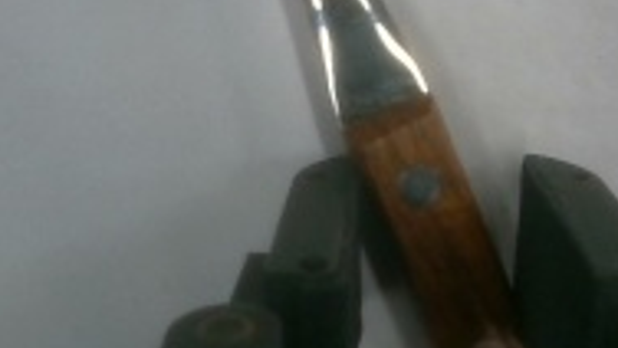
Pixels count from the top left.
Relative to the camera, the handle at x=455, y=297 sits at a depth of 0.089 m.
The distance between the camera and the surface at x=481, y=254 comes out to 0.088 m.
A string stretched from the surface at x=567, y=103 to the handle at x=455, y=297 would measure 0.038 m.
